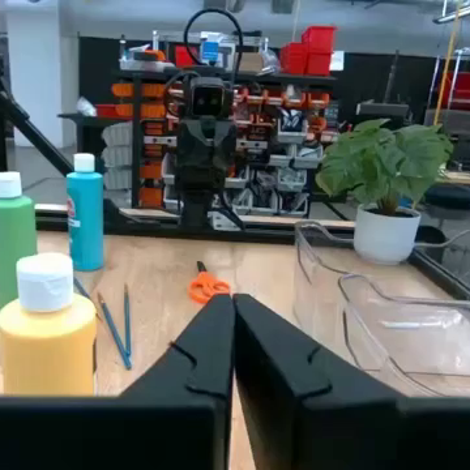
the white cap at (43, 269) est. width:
27 millimeters
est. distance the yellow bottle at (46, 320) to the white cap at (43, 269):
25 millimeters
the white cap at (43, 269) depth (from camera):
212 millimeters
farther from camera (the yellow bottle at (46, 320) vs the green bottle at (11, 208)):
the green bottle
